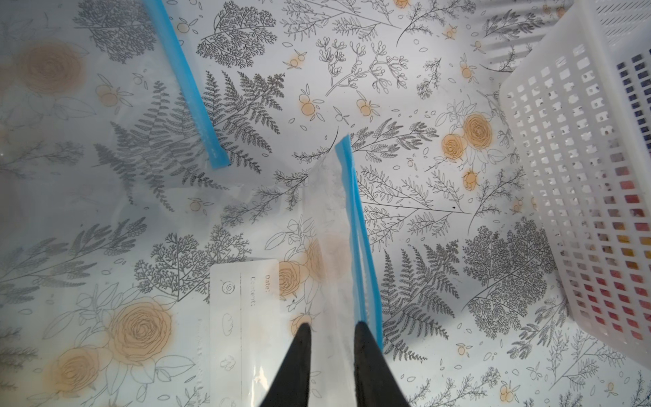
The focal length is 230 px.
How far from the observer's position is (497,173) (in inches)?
10.06

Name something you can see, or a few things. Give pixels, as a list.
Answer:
- clear zip-top bag (328, 211)

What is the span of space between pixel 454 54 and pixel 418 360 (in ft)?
1.00

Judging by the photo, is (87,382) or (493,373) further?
(493,373)

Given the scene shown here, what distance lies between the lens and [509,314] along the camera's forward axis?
23.9 centimetres

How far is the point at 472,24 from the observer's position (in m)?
0.27

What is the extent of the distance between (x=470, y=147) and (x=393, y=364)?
0.726ft

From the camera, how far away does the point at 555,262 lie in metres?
0.26

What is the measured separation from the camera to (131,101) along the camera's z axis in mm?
182

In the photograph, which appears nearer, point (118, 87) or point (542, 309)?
point (118, 87)

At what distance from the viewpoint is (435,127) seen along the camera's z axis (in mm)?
243

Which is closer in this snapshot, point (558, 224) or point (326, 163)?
point (326, 163)

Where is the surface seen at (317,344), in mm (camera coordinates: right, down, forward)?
(-7, 111, 194)

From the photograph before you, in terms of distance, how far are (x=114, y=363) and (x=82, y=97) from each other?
0.18 metres

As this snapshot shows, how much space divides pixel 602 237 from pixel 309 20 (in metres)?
0.33

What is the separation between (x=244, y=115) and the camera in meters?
0.20

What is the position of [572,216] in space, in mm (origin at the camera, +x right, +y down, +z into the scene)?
(239, 11, 217)

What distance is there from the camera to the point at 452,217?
23.6 centimetres
